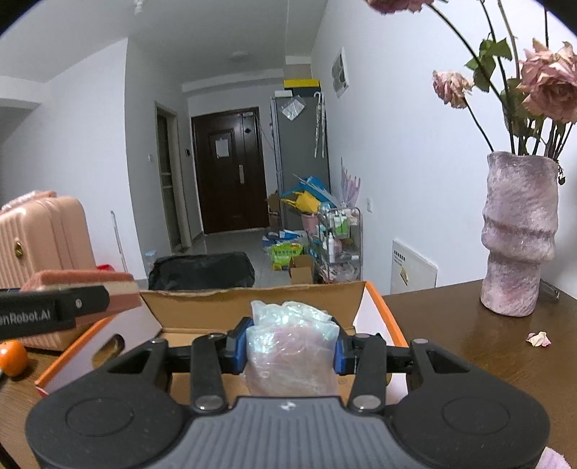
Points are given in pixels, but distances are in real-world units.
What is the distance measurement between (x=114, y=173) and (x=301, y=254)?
6.636ft

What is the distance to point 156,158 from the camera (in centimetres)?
282.5

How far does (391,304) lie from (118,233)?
2.706 meters

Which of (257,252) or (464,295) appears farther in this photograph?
(257,252)

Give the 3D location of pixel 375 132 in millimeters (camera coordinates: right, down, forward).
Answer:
(493, -729, 1349)

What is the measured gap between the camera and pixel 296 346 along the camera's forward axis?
0.106m

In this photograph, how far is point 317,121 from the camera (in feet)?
8.386

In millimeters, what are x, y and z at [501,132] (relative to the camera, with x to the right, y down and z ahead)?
(538, -324, 460)

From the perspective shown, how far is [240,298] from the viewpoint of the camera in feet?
1.127

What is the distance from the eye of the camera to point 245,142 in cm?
420.1

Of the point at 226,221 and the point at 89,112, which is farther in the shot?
the point at 226,221

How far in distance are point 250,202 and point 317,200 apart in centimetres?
238.4

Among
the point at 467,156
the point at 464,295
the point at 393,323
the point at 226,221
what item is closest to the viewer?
the point at 393,323

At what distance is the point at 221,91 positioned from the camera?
382.3cm

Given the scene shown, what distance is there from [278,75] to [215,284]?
4.024 m

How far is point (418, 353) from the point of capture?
79 millimetres

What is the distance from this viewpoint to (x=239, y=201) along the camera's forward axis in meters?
4.518

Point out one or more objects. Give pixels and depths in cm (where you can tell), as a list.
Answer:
- crumpled iridescent plastic bag (290, 346): 10.5 cm
- fallen petal (538, 338)
- brown table (468, 335): 29.1 cm
